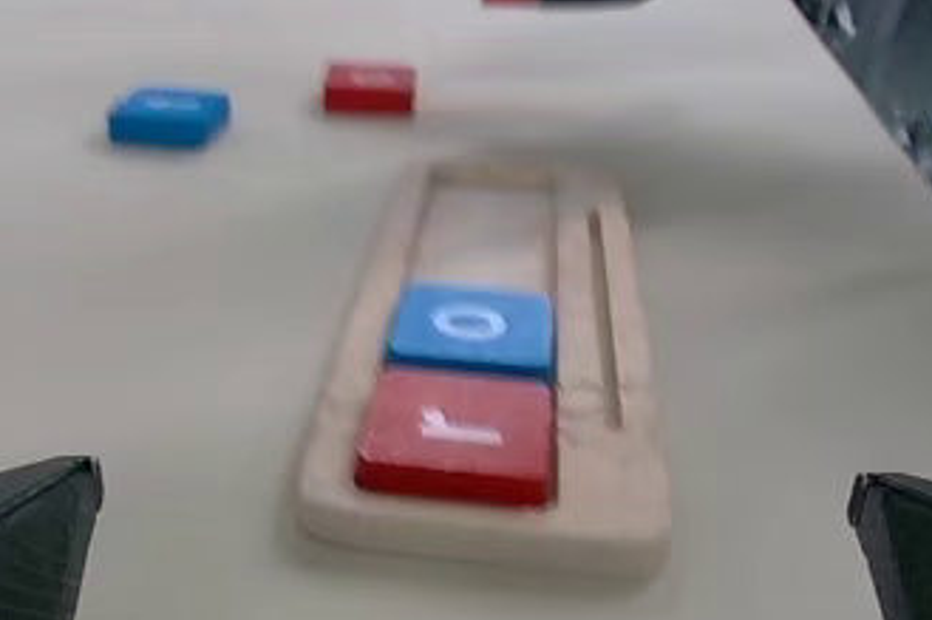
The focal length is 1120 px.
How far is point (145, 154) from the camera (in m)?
0.308
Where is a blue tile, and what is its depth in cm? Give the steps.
Position in the image: (491, 329)
Opposite edges: (393, 319), (554, 338)
Size in the image = √((554 - 393)² + (338 - 319)²) = 162 px
Physical size ≈ 2.9 cm
Depth = focal length × physical size / size in the image = 1120 × 2.9 / 162 = 20.0 cm
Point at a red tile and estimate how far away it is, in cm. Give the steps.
Position in the image: (466, 440)
Opposite edges: (362, 428), (554, 447)
Size in the image = √((554 - 362)² + (447 - 428)²) = 193 px
Physical size ≈ 3.0 cm
Depth = focal length × physical size / size in the image = 1120 × 3.0 / 193 = 17.4 cm
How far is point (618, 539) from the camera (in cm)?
16.1
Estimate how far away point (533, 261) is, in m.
0.243
